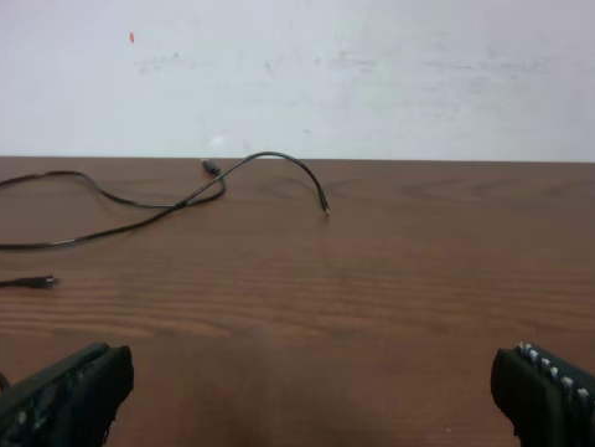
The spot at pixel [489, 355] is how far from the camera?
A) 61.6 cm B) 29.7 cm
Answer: B
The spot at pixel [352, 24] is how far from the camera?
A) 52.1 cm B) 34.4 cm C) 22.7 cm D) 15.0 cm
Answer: A
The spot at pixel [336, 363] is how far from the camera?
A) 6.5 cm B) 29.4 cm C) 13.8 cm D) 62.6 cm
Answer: B
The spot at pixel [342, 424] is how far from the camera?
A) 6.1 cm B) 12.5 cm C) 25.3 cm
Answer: C
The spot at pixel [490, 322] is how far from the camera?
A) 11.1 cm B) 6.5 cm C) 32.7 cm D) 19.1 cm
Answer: C
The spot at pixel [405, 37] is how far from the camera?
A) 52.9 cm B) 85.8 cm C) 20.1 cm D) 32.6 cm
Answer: A
